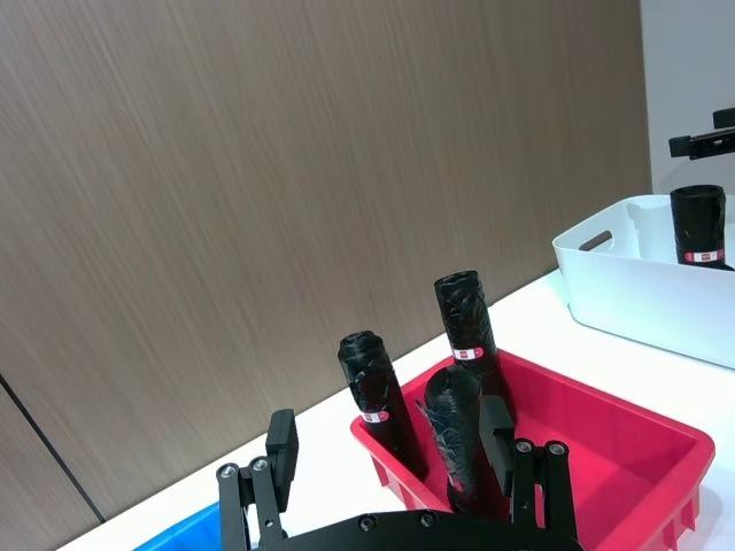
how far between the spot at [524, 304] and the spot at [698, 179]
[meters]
0.395m

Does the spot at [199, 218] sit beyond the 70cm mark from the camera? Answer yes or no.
No

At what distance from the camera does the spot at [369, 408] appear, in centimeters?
39.5cm

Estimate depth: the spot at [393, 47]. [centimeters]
56.4cm

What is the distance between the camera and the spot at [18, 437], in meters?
0.461m

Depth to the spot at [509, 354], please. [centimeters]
46.6cm

